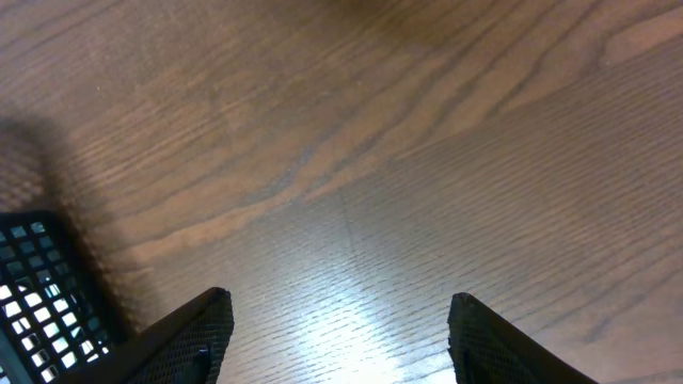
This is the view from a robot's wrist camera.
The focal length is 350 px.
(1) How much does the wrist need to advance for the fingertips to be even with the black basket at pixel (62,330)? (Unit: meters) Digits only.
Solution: 0.107
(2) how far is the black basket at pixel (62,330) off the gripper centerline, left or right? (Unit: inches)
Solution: 7.7 left
